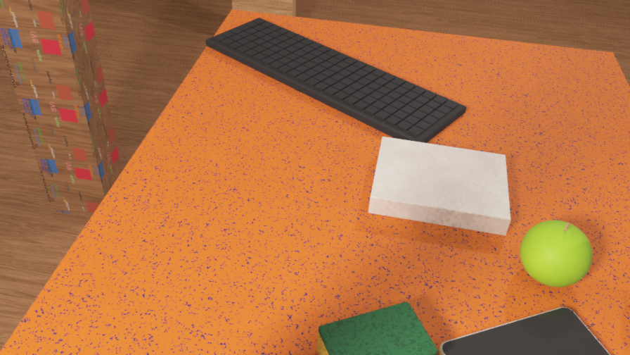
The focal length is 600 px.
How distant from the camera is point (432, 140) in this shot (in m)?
0.85

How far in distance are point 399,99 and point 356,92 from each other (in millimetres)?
65

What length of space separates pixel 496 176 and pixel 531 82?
12.50 inches

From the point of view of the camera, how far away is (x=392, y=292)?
0.63 metres

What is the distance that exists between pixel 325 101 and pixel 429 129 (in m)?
0.16

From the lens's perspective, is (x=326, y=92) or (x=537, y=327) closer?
(x=537, y=327)

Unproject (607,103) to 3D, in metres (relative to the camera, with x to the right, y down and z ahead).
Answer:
(0.462, -0.117, 0.950)

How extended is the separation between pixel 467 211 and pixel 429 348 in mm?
208

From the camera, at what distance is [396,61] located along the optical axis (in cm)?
102.6

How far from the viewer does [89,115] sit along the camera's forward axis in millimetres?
1580

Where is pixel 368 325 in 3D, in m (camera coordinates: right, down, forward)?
(0.049, 0.136, 0.551)

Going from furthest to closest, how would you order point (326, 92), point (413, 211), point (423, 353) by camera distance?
point (326, 92)
point (413, 211)
point (423, 353)

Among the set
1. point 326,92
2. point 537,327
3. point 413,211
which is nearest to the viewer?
point 537,327

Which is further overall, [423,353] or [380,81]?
[380,81]

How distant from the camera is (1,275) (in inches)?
63.45

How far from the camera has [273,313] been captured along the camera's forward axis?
60.1 centimetres

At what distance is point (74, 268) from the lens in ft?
2.08

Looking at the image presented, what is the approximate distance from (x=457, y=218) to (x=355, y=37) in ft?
1.64

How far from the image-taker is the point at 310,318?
59.8 centimetres

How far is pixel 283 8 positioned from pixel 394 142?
193.3cm

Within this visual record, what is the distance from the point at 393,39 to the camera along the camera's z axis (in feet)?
3.58

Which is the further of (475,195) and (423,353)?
(475,195)

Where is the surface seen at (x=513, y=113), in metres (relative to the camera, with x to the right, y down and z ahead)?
(0.302, -0.098, 0.914)
